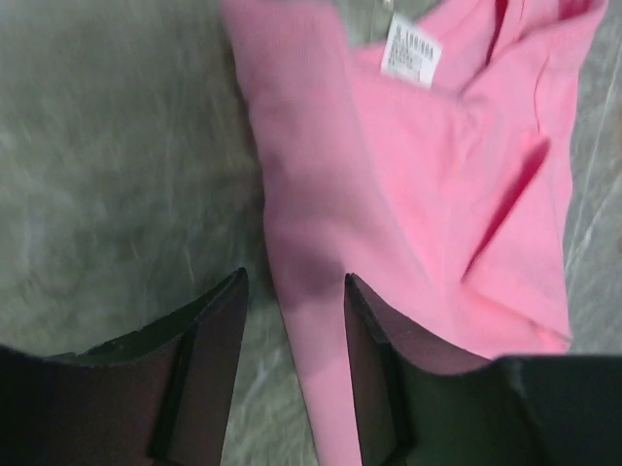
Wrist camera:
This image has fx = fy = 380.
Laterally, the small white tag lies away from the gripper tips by 2.0 inches right.
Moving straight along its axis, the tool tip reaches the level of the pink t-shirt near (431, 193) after 2.2 inches.
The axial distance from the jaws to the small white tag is 3.5 inches.
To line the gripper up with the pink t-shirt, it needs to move 2.6 inches right.
